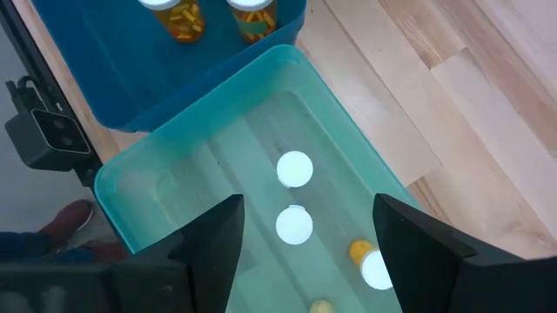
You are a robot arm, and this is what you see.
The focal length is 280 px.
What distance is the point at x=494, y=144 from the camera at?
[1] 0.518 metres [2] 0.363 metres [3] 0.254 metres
[3] 0.254 metres
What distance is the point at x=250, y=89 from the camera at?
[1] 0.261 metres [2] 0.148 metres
[1] 0.261 metres
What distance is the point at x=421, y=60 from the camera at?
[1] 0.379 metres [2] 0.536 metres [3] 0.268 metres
[3] 0.268 metres
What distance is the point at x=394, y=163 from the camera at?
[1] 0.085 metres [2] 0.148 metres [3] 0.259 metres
[3] 0.259 metres
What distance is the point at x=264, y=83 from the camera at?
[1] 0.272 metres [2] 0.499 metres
[1] 0.272 metres
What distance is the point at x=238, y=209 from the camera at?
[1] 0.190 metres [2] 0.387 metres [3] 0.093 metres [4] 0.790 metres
[3] 0.093 metres
